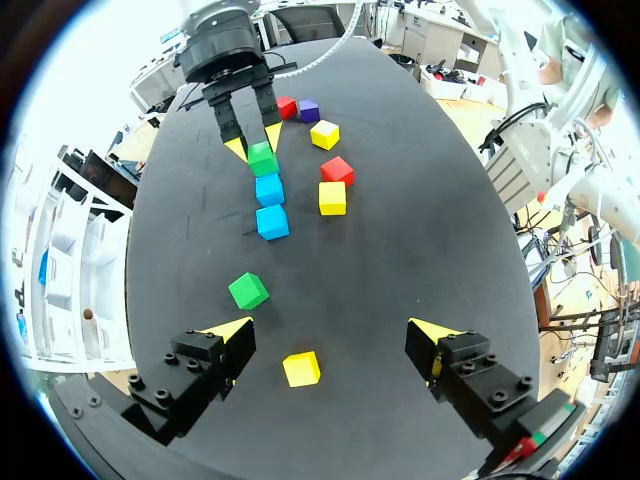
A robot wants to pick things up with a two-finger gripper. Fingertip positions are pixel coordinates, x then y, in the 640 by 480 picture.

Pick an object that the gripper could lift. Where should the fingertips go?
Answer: [[229, 276], [279, 310]]

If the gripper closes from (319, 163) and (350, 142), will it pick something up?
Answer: No

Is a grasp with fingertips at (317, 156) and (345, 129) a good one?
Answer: Yes

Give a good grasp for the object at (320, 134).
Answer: [[309, 148], [341, 131]]

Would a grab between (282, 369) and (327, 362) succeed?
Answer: Yes

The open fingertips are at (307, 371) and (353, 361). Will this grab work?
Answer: No

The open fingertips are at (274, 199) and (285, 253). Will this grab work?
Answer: No

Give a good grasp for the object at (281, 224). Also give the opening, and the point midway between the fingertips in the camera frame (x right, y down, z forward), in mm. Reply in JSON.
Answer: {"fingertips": [[256, 231], [296, 220]], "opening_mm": 54, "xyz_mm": [-66, -23, 255]}

